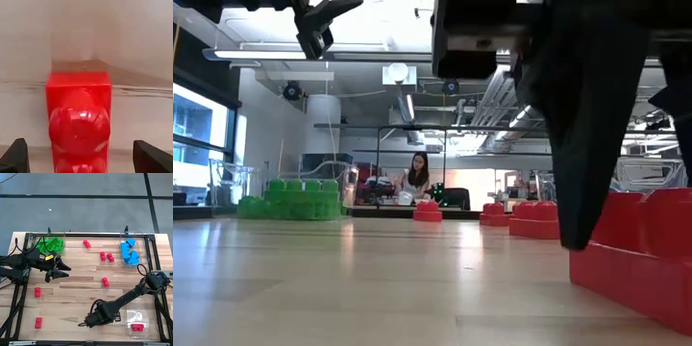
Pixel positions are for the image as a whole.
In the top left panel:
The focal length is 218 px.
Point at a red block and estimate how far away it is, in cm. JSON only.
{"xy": [77, 144], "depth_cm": 9.6}
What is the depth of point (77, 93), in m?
0.098
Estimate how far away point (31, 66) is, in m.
0.114
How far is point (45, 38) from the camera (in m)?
0.108
